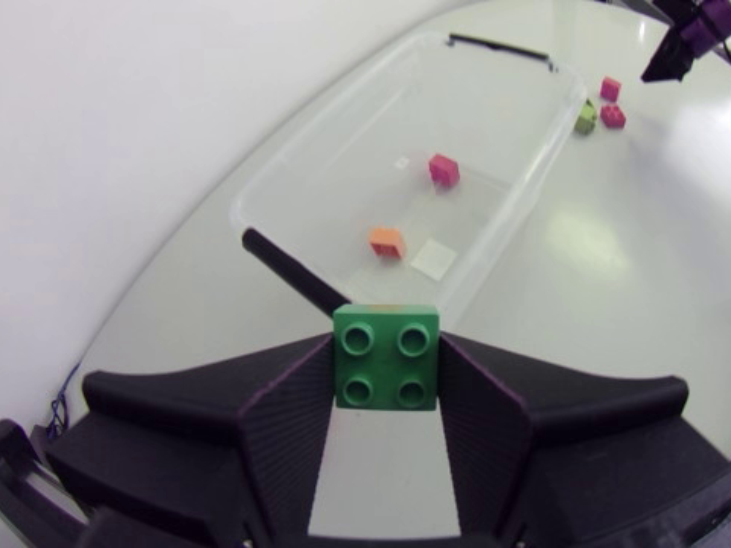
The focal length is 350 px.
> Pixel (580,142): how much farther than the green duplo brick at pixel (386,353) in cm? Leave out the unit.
28.7
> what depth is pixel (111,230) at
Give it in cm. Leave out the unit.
46.4
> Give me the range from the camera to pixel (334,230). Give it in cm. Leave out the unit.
44.0
